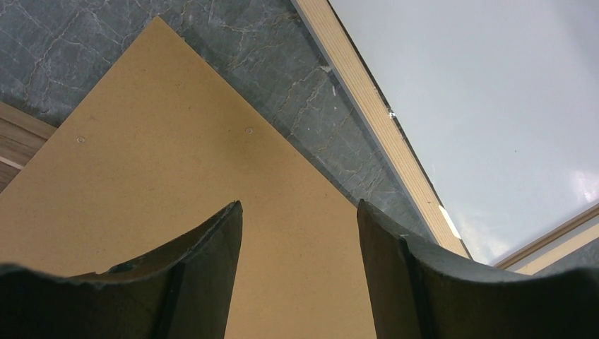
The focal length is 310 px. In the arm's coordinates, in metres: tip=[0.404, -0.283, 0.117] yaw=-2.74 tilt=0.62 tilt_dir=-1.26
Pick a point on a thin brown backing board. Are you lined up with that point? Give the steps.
Thin brown backing board: at (152, 155)
Going straight down, the gripper lands at: (293, 164)
Error right in the image ≈ -0.099 m
Error up in the image ≈ 0.010 m
Image right, in the arm's axes = (cos(yaw), sin(yaw)) = (cos(-2.74), sin(-2.74)) = (-0.920, -0.391)
Image up, in the arm's axes = (-sin(yaw), cos(yaw)) = (0.391, -0.920)
Move = error right * image right + error up * image up = -0.099 * (-0.920, -0.391) + 0.010 * (0.391, -0.920) = (0.095, 0.030) m
New position = tip + move = (0.404, -0.283) + (0.095, 0.030) = (0.499, -0.253) m
Length of the move = sqrt(0.095^2 + 0.030^2) = 0.100 m
Lined up (within 0.02 m)? 0.100 >= 0.02, so no
